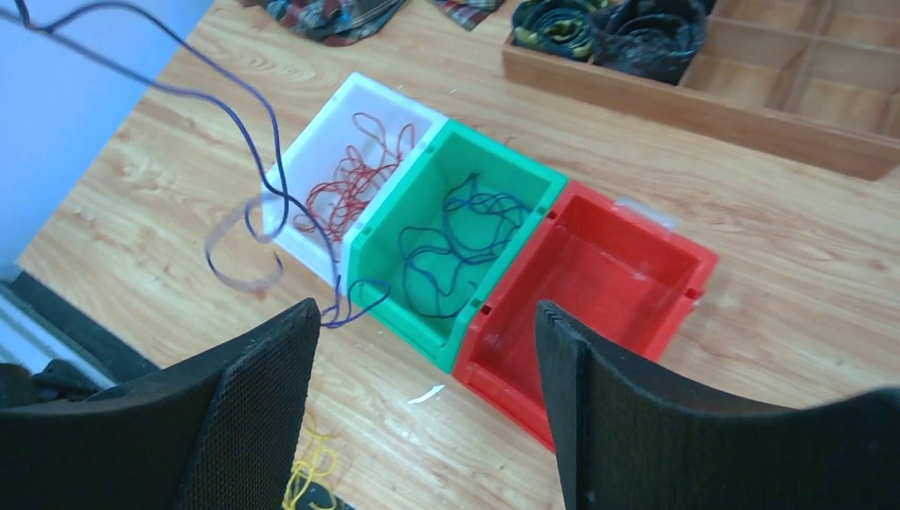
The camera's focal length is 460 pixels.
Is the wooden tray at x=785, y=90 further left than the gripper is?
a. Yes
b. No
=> b
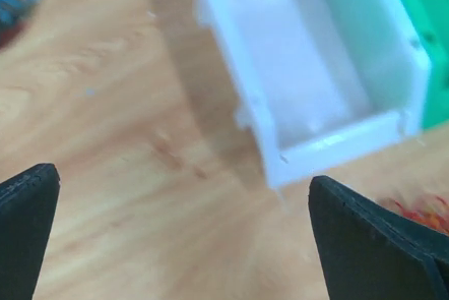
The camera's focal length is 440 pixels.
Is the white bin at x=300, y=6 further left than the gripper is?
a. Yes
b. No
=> b
